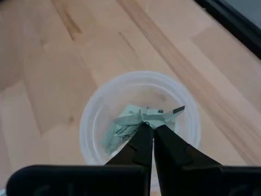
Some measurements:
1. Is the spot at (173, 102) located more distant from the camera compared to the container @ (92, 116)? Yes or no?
yes
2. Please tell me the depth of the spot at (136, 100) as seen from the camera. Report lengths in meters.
0.200
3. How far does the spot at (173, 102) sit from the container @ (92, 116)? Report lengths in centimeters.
8.7
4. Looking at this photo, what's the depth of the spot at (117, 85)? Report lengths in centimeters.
16.9
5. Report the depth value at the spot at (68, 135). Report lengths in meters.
0.217
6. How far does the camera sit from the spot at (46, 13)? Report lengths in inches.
12.1
